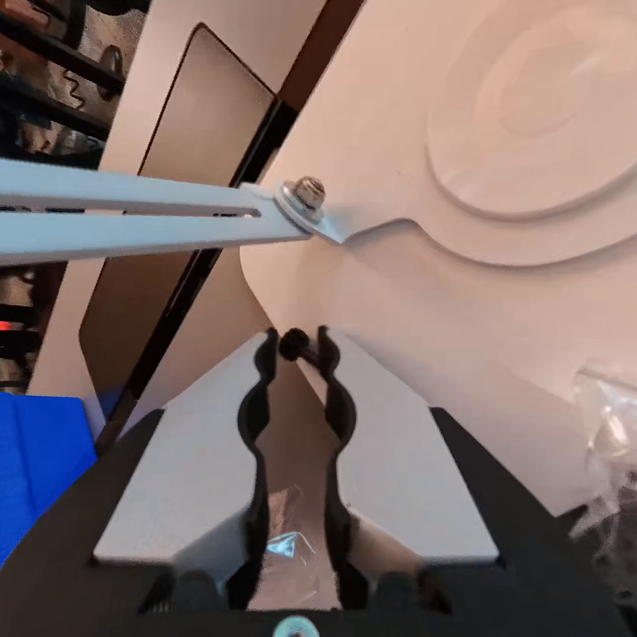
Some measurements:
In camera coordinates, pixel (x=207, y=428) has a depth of 8.4 cm.
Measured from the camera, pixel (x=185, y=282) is 23.1 cm away.
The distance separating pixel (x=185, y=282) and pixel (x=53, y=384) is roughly 25.5 cm.
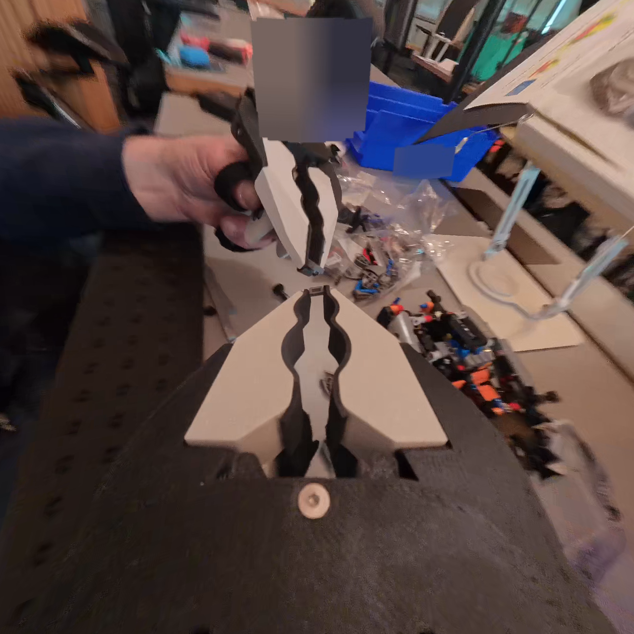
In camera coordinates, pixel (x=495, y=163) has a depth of 219.1 cm.
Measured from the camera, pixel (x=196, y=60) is 60.0 cm away.
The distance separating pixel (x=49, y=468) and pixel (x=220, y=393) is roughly 17.1 cm.
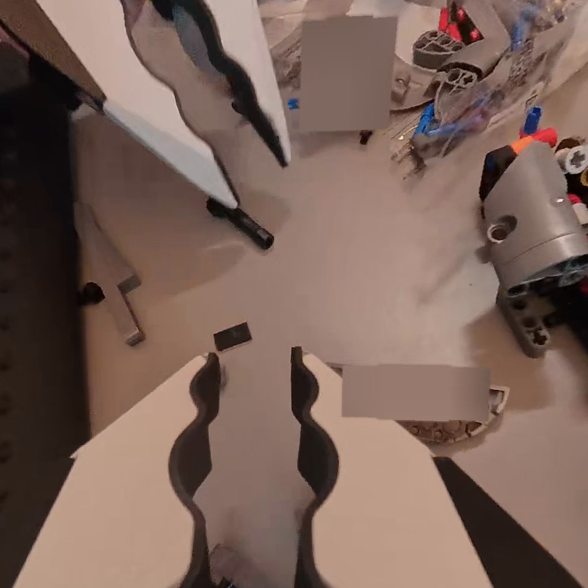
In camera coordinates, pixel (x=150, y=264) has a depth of 25.7 cm.
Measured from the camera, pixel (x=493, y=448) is 17.4 cm away.
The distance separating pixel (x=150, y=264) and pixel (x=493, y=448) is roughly 17.7 cm.
